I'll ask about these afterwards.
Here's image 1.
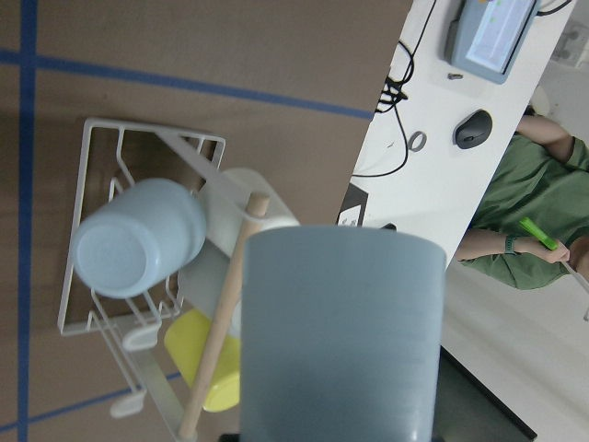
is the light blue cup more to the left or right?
Left.
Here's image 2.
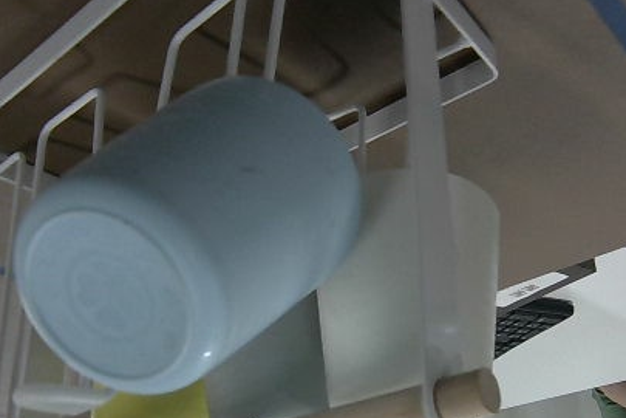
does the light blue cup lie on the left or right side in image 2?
Left.
